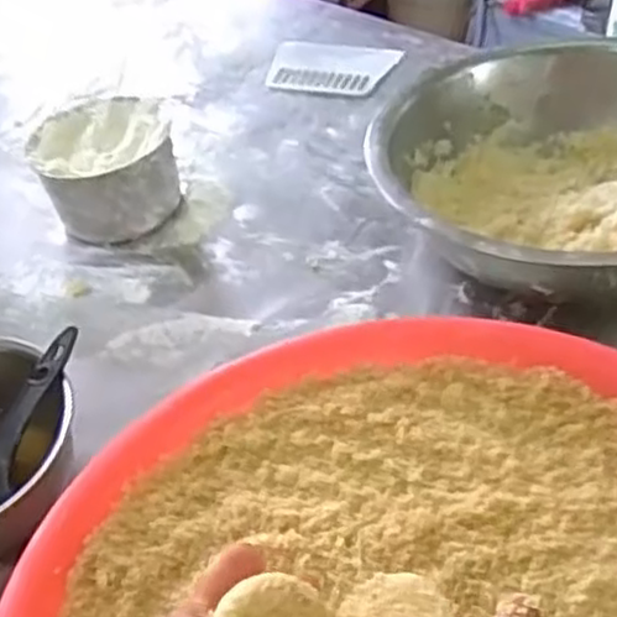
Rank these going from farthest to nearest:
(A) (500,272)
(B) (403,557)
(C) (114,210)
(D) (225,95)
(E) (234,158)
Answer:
(D) (225,95), (E) (234,158), (C) (114,210), (A) (500,272), (B) (403,557)

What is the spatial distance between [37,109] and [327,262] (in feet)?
1.629

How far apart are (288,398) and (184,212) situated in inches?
16.15

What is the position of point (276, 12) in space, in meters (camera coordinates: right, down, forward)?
(-0.044, -0.405, 1.217)

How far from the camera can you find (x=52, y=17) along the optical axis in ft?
4.252

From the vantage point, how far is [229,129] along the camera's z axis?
102.9cm

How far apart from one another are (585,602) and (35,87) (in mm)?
987

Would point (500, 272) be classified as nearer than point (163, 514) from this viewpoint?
No

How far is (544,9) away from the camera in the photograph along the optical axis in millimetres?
2270

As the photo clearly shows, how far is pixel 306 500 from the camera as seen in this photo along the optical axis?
502 mm

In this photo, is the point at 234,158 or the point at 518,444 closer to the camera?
the point at 518,444

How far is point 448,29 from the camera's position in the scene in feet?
8.072

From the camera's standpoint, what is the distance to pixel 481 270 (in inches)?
29.48

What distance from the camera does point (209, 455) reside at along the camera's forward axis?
1.765 ft

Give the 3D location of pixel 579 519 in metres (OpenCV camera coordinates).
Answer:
(0.150, 0.117, 0.473)

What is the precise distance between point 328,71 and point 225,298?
1.386 feet

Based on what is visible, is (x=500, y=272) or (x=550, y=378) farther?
(x=500, y=272)

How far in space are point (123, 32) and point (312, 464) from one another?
2.947ft

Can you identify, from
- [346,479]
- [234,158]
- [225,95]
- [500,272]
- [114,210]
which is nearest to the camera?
[346,479]

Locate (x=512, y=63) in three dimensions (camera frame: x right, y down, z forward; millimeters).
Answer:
(207, -247, 892)

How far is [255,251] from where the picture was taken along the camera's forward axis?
34.08 inches

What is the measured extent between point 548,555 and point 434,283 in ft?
1.258

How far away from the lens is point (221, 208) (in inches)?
36.02
